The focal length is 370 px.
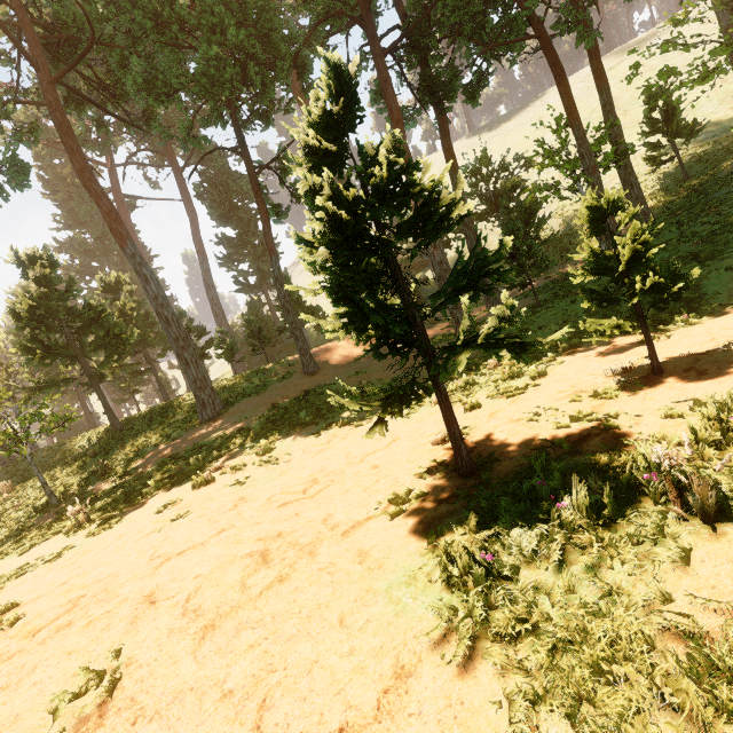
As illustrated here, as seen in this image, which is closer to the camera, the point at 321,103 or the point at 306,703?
the point at 306,703

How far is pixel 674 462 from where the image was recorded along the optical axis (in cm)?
342

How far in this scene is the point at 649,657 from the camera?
8.18 feet

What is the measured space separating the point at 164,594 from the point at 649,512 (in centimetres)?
588

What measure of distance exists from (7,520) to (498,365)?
69.1ft

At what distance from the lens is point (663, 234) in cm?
1548

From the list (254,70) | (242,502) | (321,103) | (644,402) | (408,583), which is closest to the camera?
(408,583)

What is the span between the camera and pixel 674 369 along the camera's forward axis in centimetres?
699

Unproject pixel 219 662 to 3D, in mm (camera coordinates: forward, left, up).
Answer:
(3686, 1480, -2977)

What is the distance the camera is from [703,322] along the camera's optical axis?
30.0 ft

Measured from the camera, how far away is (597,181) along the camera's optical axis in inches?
678

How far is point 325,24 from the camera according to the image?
17812 millimetres

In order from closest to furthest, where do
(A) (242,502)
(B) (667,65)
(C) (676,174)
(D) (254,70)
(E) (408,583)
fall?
(E) (408,583) < (A) (242,502) < (D) (254,70) < (B) (667,65) < (C) (676,174)

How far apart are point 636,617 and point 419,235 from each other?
4.84 meters

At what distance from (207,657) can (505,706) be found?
2959 mm

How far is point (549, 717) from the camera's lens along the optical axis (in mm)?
2375

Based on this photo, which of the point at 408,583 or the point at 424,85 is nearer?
the point at 408,583

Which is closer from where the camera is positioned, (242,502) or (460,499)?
(460,499)

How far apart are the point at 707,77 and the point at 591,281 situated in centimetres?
1491

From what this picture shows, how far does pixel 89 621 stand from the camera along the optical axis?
15.8 feet

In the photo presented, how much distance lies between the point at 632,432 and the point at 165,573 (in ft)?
23.4

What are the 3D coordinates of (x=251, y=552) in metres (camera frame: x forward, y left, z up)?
(5.32, 1.67, -2.70)

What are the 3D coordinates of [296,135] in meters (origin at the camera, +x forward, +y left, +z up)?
(4.71, 0.91, 2.97)
